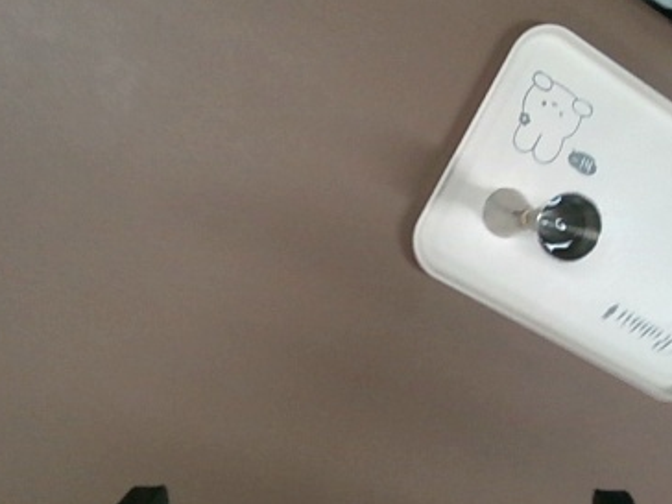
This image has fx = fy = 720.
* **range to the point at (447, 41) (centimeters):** 54.4
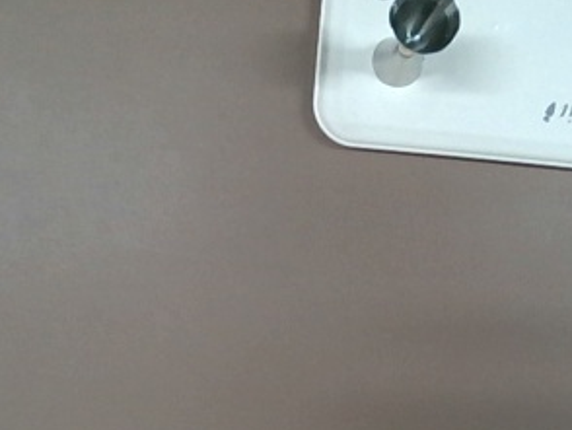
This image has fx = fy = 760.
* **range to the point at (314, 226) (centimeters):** 61.3
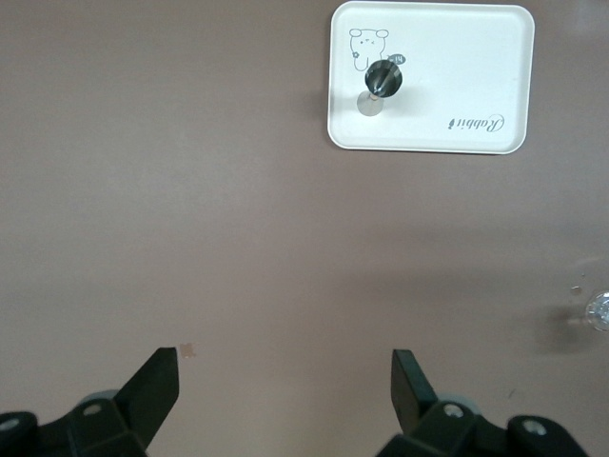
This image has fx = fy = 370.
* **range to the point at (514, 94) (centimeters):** 56.9
